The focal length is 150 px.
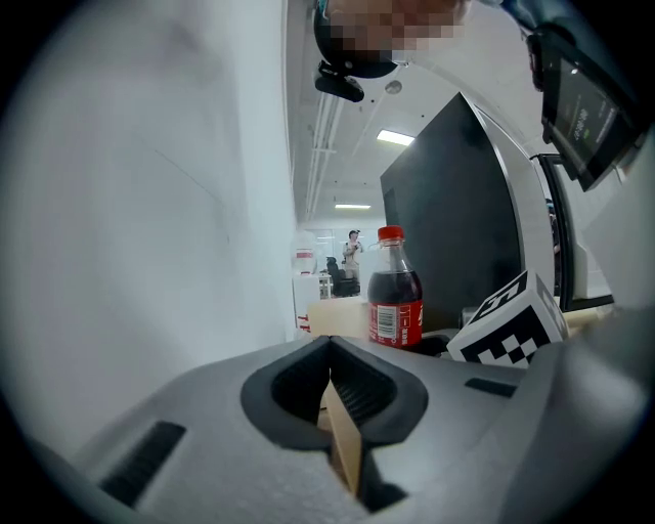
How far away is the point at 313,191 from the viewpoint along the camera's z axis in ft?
12.720

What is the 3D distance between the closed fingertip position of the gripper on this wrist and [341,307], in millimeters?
666

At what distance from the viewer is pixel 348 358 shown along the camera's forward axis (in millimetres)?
83

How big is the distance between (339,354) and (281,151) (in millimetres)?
1322

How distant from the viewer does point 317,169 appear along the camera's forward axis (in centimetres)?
291.0

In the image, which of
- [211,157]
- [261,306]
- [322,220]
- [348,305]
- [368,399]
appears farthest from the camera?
[322,220]

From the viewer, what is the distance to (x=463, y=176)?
0.195m

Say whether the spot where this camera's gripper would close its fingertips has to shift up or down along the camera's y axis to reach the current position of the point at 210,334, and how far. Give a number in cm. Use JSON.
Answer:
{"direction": "down", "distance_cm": 3.5}

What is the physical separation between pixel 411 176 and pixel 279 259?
75.7 centimetres

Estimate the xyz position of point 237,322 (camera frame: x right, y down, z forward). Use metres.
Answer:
(-0.159, 0.108, 0.237)

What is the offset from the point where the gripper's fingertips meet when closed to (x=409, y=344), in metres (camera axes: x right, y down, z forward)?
(0.081, 0.038, 0.037)

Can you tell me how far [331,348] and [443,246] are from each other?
29.2cm

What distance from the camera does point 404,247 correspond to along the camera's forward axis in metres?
0.390

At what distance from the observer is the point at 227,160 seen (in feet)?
0.685

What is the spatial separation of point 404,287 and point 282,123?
143.8 centimetres

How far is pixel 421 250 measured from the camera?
0.329m

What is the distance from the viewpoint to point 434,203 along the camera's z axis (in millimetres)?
273

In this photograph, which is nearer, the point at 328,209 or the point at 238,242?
the point at 238,242

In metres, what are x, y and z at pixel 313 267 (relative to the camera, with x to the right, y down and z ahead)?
(-0.186, 0.076, 1.876)

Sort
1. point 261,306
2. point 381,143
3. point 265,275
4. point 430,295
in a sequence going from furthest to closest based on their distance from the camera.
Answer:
point 381,143
point 265,275
point 261,306
point 430,295

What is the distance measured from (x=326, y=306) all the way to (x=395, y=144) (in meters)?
3.805

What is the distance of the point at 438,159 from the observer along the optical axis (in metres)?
0.238

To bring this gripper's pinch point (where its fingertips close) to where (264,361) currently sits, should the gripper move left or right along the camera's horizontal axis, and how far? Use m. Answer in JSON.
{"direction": "left", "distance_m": 0.040}

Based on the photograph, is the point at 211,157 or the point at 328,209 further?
the point at 328,209

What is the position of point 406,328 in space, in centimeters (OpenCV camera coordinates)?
(8.3, 7.1, 14.7)

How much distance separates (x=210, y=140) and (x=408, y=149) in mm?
415

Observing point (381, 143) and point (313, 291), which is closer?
point (313, 291)
